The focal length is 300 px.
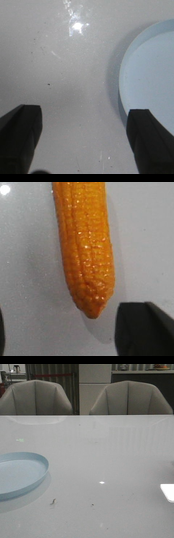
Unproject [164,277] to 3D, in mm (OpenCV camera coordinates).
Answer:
(62, 7, 255)

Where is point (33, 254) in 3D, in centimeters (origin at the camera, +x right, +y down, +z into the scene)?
(-4.6, -1.2, 25.8)

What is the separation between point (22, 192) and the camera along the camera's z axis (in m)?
0.27

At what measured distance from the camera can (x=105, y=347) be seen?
0.24 metres

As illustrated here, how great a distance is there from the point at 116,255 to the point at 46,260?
59 millimetres

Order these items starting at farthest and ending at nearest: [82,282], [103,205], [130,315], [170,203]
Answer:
1. [170,203]
2. [103,205]
3. [82,282]
4. [130,315]

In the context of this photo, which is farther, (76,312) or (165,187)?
(165,187)

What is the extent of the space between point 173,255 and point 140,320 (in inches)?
6.51

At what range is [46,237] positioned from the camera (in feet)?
0.86

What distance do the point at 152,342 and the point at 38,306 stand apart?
16.2cm

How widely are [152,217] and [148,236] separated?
0.02 m

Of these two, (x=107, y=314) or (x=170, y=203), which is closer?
(x=107, y=314)

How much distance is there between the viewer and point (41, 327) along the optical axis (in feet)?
0.80

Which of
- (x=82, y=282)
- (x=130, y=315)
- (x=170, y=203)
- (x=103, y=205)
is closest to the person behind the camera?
(x=130, y=315)

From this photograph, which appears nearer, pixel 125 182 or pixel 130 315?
pixel 130 315

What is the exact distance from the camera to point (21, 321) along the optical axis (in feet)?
0.80

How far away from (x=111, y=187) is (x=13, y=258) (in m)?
0.11

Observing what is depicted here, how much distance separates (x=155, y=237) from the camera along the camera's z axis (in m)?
0.26

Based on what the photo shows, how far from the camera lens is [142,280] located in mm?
254

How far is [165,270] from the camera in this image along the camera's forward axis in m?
0.26

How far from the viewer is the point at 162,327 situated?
0.10 m

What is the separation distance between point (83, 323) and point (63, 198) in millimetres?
99

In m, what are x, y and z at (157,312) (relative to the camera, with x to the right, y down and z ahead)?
(0.024, 0.015, 0.109)
